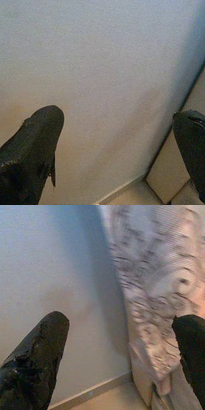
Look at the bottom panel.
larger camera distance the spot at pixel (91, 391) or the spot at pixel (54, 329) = The spot at pixel (91, 391).
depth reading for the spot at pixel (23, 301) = 13.2 in.
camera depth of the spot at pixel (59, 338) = 3.4 in.
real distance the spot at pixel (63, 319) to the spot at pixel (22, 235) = 8.5 in.
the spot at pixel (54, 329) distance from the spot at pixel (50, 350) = 0.5 in.
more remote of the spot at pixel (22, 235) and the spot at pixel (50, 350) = The spot at pixel (22, 235).
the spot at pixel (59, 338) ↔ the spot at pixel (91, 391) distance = 29.3 in.
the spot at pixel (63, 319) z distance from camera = 3.9 in.
